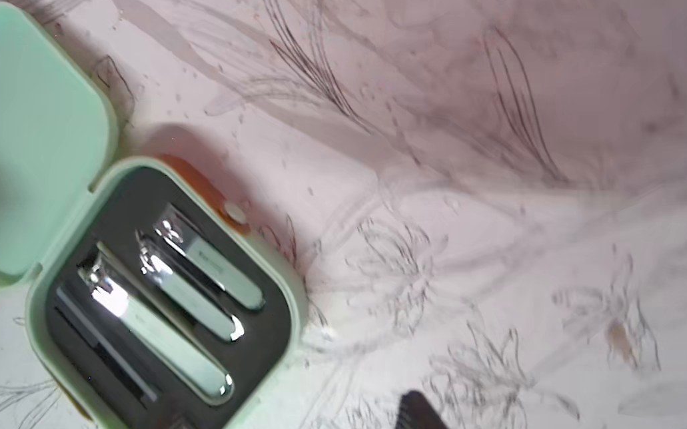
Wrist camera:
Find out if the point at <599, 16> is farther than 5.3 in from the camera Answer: yes
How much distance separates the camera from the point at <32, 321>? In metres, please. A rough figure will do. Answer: 0.20 m
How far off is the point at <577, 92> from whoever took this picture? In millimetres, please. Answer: 175 mm
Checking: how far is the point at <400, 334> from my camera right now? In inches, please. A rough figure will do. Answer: 8 in
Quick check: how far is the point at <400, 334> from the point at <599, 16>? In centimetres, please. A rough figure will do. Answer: 14 cm
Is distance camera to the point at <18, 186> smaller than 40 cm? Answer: yes
